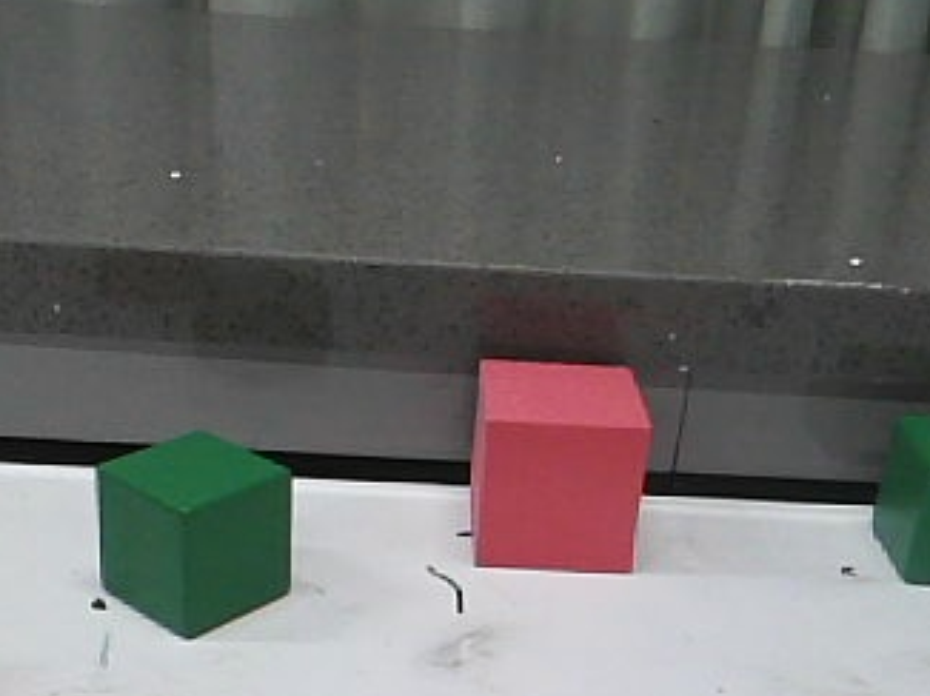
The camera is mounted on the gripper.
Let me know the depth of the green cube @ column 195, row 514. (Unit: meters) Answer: 0.449 m.
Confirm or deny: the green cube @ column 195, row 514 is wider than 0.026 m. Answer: Yes.
